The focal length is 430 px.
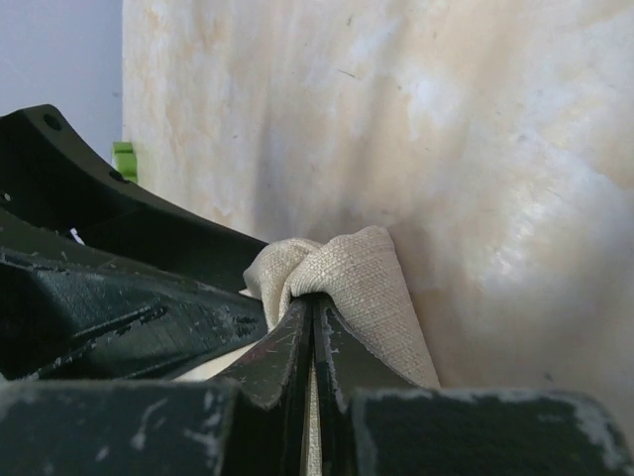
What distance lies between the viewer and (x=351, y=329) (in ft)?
0.353

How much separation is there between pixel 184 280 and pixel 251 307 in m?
0.023

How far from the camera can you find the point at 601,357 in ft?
0.266

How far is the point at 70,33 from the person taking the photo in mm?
470

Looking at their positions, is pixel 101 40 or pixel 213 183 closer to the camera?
pixel 213 183

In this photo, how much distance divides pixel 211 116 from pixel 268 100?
0.074 meters

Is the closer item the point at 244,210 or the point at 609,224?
the point at 609,224

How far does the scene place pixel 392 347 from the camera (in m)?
0.115

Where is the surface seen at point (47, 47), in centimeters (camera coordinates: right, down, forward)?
(-29.3, -20.7, 46.7)

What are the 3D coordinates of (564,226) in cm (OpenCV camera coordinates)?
(5.0, -0.2, 8.5)

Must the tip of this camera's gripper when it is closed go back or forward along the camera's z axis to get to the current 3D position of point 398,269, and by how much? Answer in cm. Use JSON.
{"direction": "back", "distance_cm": 2.5}

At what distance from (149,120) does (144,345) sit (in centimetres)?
29.4

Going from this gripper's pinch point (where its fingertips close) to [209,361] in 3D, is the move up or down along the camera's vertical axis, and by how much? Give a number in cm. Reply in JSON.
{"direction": "down", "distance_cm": 2.0}

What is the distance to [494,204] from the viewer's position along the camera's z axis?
0.098 m

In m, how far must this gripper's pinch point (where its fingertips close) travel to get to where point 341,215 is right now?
0.031

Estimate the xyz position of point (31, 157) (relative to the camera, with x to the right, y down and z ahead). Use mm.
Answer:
(-112, -32, 169)

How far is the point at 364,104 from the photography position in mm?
135

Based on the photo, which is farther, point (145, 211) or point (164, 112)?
point (164, 112)

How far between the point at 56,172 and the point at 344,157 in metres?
0.115

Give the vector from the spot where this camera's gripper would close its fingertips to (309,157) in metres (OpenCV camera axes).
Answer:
(-0.002, -0.052, 0.015)

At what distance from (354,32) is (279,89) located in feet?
0.169

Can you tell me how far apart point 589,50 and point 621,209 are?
3.0cm

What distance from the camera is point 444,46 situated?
0.348 ft

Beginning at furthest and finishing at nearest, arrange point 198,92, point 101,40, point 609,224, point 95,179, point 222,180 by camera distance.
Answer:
point 101,40 > point 198,92 > point 222,180 > point 95,179 > point 609,224

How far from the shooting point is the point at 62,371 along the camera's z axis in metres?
0.141

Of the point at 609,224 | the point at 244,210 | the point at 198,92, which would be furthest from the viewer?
the point at 198,92

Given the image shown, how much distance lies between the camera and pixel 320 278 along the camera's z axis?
0.122 meters
